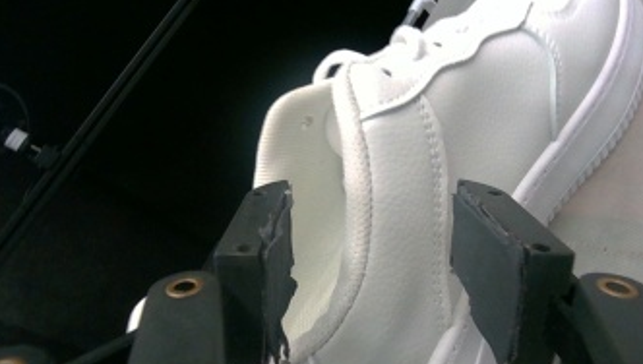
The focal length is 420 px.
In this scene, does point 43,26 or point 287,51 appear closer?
point 43,26

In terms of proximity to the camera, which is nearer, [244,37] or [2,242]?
[2,242]

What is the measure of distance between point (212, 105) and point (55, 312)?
632mm

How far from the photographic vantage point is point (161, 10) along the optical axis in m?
1.02

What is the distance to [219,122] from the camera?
115.7 cm

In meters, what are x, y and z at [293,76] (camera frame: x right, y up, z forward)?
(-0.078, 0.298, 1.201)

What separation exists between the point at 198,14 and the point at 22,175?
0.55 m

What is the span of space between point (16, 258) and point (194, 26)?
0.68 m

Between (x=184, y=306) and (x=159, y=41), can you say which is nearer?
(x=184, y=306)

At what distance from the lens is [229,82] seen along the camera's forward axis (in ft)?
3.72

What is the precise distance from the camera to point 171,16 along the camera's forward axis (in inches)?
39.84

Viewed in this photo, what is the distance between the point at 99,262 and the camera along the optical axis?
1.06 m

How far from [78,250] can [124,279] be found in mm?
133

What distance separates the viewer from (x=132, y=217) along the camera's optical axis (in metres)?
1.10

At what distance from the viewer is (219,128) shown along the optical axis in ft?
3.81

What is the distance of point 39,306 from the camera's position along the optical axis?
3.279 feet

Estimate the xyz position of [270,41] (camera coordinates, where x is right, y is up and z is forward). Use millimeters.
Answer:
(-138, 380, 1152)
